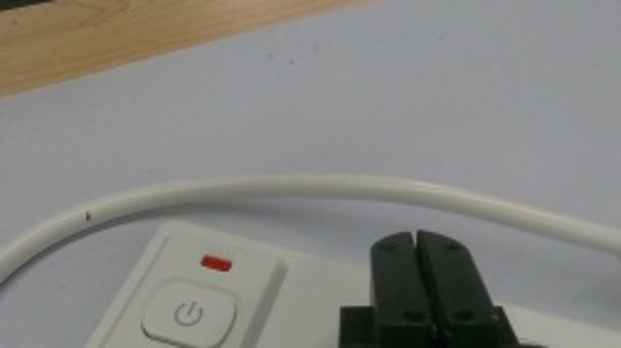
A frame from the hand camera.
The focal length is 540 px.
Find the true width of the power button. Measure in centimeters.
1.8 centimetres
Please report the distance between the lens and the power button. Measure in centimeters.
11.0 centimetres
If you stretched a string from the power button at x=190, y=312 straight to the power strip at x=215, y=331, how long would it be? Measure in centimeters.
0.7 centimetres
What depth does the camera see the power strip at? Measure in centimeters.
10.8 centimetres
